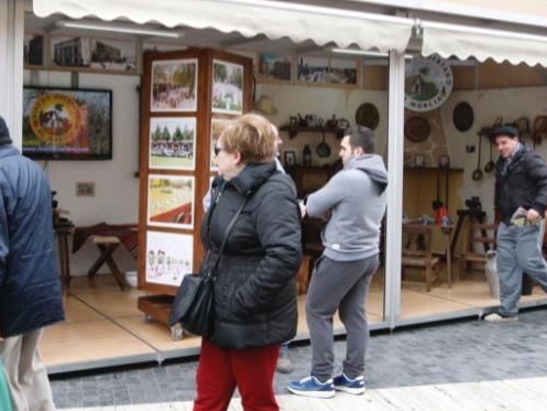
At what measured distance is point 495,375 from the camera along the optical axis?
6.14 m

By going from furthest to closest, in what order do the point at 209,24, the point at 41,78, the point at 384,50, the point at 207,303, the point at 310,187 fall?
the point at 310,187, the point at 41,78, the point at 384,50, the point at 209,24, the point at 207,303

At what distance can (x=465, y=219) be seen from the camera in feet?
35.2

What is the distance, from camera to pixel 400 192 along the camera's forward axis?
732 cm

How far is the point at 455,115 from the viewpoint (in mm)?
11315

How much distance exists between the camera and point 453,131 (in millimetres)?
11328

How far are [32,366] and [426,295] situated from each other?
5.43 metres

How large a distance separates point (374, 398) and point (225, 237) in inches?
93.5

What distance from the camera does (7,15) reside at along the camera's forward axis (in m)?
5.43

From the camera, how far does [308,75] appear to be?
416 inches

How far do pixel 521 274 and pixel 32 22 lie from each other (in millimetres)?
5105

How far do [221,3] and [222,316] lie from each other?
3.06 metres

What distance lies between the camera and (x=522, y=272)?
8.11 metres

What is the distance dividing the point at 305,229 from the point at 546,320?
265 centimetres

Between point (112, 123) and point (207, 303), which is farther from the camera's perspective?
point (112, 123)

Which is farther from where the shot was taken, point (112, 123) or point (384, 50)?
point (112, 123)

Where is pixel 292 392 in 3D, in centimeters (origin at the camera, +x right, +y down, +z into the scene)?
(12, 125, 552)

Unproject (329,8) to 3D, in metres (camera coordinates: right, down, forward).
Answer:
(0.47, -1.65, 6.72)

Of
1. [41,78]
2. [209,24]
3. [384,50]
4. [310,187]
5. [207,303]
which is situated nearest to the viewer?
[207,303]

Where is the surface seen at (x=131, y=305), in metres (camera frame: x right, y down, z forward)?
(-1.35, 0.95, 7.74)

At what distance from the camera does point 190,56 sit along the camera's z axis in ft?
21.7

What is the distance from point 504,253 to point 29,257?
5338mm

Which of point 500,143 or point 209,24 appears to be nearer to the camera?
point 209,24
